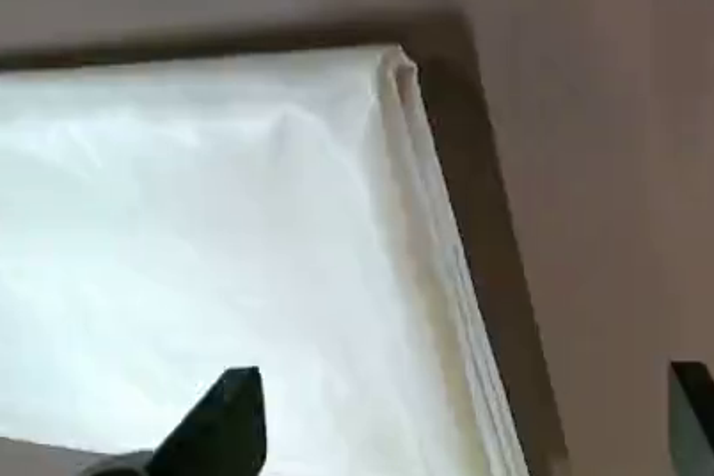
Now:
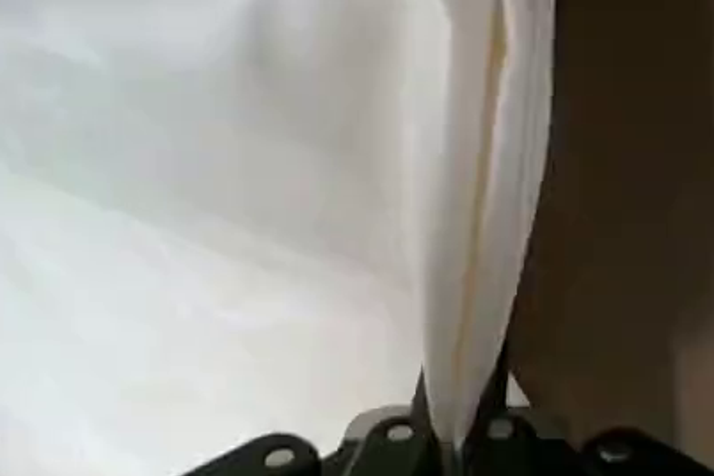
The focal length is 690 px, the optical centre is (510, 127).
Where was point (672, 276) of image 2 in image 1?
[488, 249]
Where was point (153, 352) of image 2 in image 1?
[185, 320]
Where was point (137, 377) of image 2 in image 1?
[173, 340]
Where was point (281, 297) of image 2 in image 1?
[271, 275]
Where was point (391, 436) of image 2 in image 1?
on the gripper
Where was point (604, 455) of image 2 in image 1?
on the gripper
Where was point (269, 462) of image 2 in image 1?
on the gripper
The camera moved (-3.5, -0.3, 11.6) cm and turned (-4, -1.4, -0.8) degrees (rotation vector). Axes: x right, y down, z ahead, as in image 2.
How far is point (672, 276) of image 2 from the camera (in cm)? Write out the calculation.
Match in image 1: (488, 249)
Lens distortion: small
Without the rotation = (488, 249) rotated by (4, 1.4, 0.8) degrees = (504, 200)
Parallax in x = 504 - 672 = -168 px
Pixels from centre = 504 - 510 = -6 px
Depth = (focal length * move right - pixels from centre * move ahead) / parallax = (690 * (-3.5) - (-6) * 11.6) / (-168) = (-2415 - (-69.6)) / (-168) = -2345.4 / (-168) = 14.0 cm
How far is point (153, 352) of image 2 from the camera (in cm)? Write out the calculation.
Match in image 1: (185, 320)
Lens distortion: small
Without the rotation = (185, 320) rotated by (4, 1.4, 0.8) degrees = (208, 263)
Parallax in y = 263 - 352 = -89 px
Pixels from centre = 263 - 127 = 136 px
Depth = (focal length * move down - pixels from centre * move ahead) / parallax = (690 * (-0.3) - 136 * 11.6) / (-89) = (-207 - 1577.6) / (-89) = -1784.6 / (-89) = 20.1 cm
